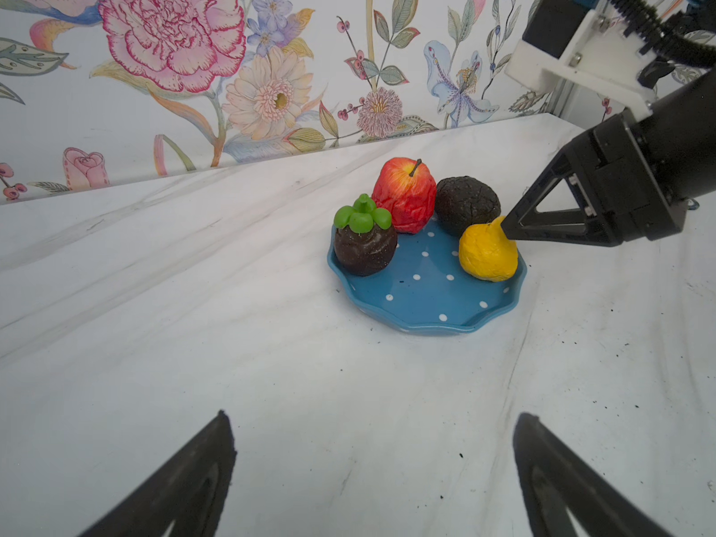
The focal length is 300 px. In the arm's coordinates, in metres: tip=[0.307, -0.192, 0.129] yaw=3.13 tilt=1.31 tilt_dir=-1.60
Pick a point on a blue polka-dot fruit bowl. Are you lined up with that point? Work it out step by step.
Blue polka-dot fruit bowl: pixel (422, 295)
Going straight down, the gripper lands at: (363, 516)
Offset right in the picture ≈ 0.049 m
Offset up in the picture ≈ 0.151 m
Picture right, in the arm's axes = (cos(yaw), sin(yaw)) = (cos(3.13), sin(3.13)) = (-1.000, 0.012)
Picture up, in the arm's axes = (-sin(yaw), cos(yaw)) = (-0.012, -1.000)
Move = offset right × picture right + offset up × picture up = 0.049 × (-1.000, 0.012) + 0.151 × (-0.012, -1.000) = (-0.051, -0.150) m
New position = tip + move = (0.307, -0.192) + (-0.051, -0.150) = (0.256, -0.342) m
Distance to move = √((-0.051)² + (-0.150)²) = 0.158 m
Lined up (within 0.02 m)? 0.158 ≥ 0.02, so no
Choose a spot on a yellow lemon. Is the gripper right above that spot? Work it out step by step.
Yellow lemon: pixel (487, 250)
Going straight down, the gripper lands at: (363, 516)
Offset right in the picture ≈ 0.102 m
Offset up in the picture ≈ 0.164 m
Picture right, in the arm's axes = (cos(yaw), sin(yaw)) = (cos(3.13), sin(3.13)) = (-1.000, 0.012)
Picture up, in the arm's axes = (-sin(yaw), cos(yaw)) = (-0.012, -1.000)
Move = offset right × picture right + offset up × picture up = 0.102 × (-1.000, 0.012) + 0.164 × (-0.012, -1.000) = (-0.104, -0.163) m
New position = tip + move = (0.307, -0.192) + (-0.104, -0.163) = (0.203, -0.355) m
Distance to move = √((-0.104)² + (-0.163)²) = 0.193 m
Lined up (within 0.02 m)? 0.193 ≥ 0.02, so no
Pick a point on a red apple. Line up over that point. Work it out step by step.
Red apple: pixel (404, 191)
Going straight down, the gripper lands at: (363, 516)
Offset right in the picture ≈ 0.030 m
Offset up in the picture ≈ 0.221 m
Picture right, in the arm's axes = (cos(yaw), sin(yaw)) = (cos(3.13), sin(3.13)) = (-1.000, 0.012)
Picture up, in the arm's axes = (-sin(yaw), cos(yaw)) = (-0.012, -1.000)
Move = offset right × picture right + offset up × picture up = 0.030 × (-1.000, 0.012) + 0.221 × (-0.012, -1.000) = (-0.033, -0.221) m
New position = tip + move = (0.307, -0.192) + (-0.033, -0.221) = (0.274, -0.413) m
Distance to move = √((-0.033)² + (-0.221)²) = 0.223 m
Lined up before moving (within 0.02 m)? 0.223 ≥ 0.02, so no
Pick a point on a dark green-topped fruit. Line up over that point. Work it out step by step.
Dark green-topped fruit: pixel (365, 236)
Going straight down, the gripper lands at: (363, 516)
Offset right in the picture ≈ -0.005 m
Offset up in the picture ≈ 0.169 m
Picture right, in the arm's axes = (cos(yaw), sin(yaw)) = (cos(3.13), sin(3.13)) = (-1.000, 0.012)
Picture up, in the arm's axes = (-sin(yaw), cos(yaw)) = (-0.012, -1.000)
Move = offset right × picture right + offset up × picture up = -0.005 × (-1.000, 0.012) + 0.169 × (-0.012, -1.000) = (0.003, -0.169) m
New position = tip + move = (0.307, -0.192) + (0.003, -0.169) = (0.310, -0.361) m
Distance to move = √(0.003² + (-0.169)²) = 0.169 m
Lined up before moving (within 0.02 m)? 0.169 ≥ 0.02, so no
